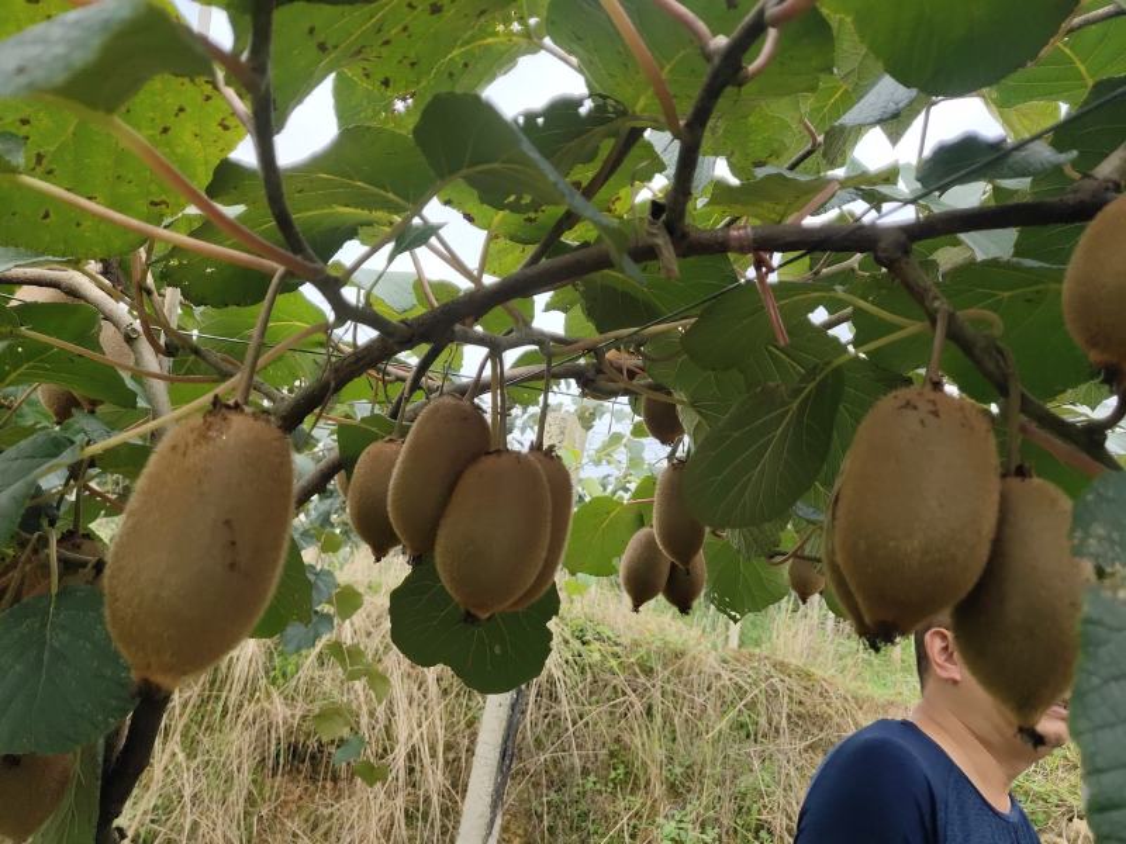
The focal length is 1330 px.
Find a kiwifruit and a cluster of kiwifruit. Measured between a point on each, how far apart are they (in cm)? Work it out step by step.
Kiwifruit: pixel (199, 543), depth ≈ 35.8 cm
Cluster of kiwifruit: pixel (957, 547), depth ≈ 34.3 cm
Difference in the image plane ≈ 19.9 cm
Depth difference = 35.8 − 34.3 = 1.5 cm
Straight-line distance = √(difference in the image plane² + depth difference²) = √(19.9² + 1.5²) = 20.0 cm
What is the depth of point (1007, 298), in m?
0.47
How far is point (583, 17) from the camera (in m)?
0.45
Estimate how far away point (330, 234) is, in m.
0.50
